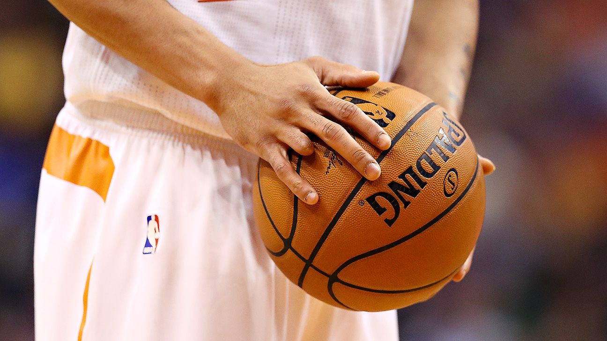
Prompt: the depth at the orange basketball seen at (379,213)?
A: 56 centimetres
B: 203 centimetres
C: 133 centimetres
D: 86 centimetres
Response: D

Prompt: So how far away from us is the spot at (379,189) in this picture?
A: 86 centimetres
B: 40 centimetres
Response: A

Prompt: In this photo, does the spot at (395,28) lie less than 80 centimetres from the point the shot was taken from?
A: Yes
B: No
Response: B

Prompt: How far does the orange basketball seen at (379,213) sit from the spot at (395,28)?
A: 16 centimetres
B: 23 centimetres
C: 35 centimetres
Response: C

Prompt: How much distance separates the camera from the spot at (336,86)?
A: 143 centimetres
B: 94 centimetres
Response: B

